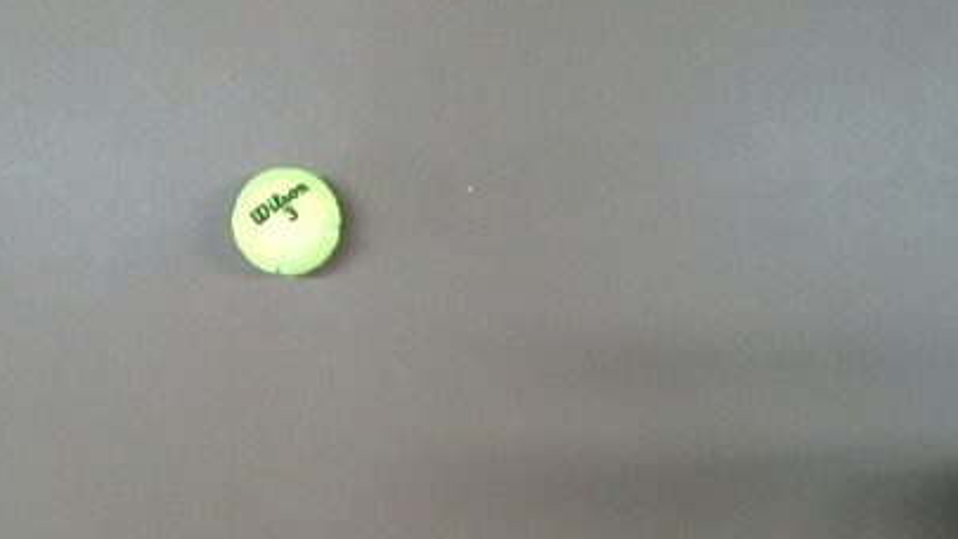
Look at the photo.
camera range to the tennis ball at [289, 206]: 0.562 m
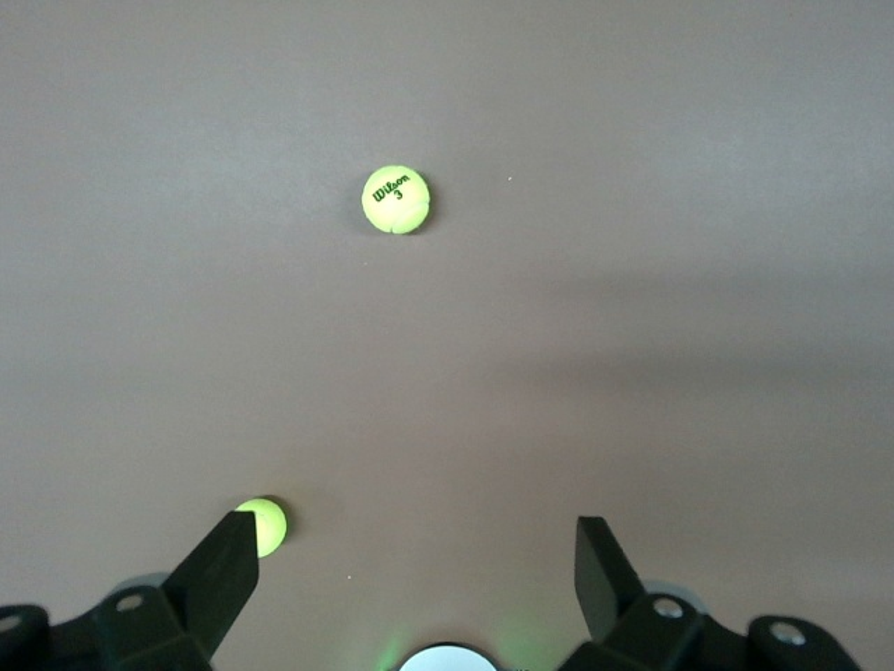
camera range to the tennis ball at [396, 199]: 0.531 m
